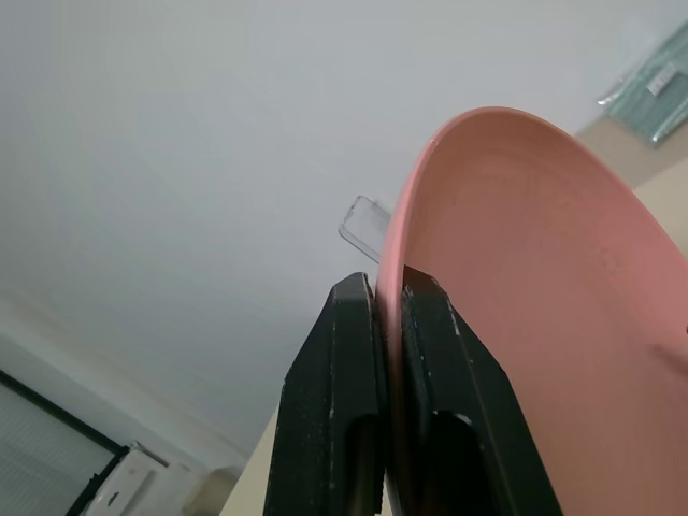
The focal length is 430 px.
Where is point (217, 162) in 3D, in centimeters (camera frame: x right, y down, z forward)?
(-23.5, -18.4, 82.4)

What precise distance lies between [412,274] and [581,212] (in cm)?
13.8

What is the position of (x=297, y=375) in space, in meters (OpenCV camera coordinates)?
(-0.006, 0.018, 0.065)

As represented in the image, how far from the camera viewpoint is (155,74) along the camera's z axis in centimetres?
76.4

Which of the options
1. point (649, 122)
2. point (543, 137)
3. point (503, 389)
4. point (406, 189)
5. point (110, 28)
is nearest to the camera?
point (503, 389)

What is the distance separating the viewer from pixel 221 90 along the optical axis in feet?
2.469

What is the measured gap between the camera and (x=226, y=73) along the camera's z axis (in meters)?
0.739

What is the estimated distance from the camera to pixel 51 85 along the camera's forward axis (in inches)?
32.58

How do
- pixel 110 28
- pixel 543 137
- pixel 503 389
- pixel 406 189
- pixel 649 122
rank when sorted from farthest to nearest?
pixel 110 28 > pixel 649 122 > pixel 543 137 > pixel 406 189 > pixel 503 389

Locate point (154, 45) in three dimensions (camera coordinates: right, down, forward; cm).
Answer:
(-32.5, -37.4, 74.2)

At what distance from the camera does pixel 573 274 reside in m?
0.176

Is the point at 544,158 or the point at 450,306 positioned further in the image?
the point at 544,158

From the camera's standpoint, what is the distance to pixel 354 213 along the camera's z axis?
0.773 metres

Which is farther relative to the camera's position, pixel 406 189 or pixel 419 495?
pixel 406 189

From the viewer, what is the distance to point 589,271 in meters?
0.183

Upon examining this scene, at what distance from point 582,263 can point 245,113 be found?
2.266 ft

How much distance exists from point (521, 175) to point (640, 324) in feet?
0.286

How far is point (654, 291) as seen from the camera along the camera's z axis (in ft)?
0.618

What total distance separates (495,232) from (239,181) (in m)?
0.741

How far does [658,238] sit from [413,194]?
0.161m

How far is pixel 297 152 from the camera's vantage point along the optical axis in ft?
2.527
